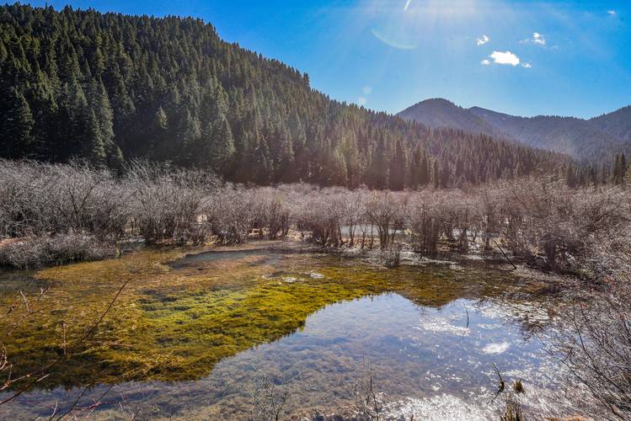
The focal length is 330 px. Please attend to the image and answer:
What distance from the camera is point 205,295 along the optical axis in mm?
14836

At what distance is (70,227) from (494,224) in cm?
3259

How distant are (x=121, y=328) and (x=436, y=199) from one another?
2701cm

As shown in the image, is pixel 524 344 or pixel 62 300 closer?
pixel 524 344

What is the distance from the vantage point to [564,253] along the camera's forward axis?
1833cm

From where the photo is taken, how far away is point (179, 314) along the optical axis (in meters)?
12.6

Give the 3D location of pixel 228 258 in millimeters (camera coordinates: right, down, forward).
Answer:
(-6272, 3440, 23891)

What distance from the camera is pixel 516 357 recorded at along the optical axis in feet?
32.6

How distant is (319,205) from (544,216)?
58.5 ft

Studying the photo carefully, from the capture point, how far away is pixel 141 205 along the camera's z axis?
92.3 feet

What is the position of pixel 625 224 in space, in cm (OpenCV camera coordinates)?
(1471, 66, 1569)

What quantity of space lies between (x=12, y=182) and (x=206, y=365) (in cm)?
2433

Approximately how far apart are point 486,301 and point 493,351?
204 inches

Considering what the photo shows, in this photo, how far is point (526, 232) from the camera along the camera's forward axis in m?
21.3

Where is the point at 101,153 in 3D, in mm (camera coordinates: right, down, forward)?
(-34229, -9096, 52875)

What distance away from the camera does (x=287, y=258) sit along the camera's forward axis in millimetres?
24391

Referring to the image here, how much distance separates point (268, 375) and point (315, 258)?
15886 mm

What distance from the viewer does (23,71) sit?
64.4m

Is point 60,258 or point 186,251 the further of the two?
point 186,251

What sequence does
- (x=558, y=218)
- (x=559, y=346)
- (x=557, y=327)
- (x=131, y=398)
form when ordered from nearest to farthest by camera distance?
(x=131, y=398) → (x=559, y=346) → (x=557, y=327) → (x=558, y=218)

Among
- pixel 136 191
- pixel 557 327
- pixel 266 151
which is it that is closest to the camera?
pixel 557 327

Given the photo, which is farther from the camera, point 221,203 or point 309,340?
point 221,203

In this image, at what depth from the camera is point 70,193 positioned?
77.5 ft
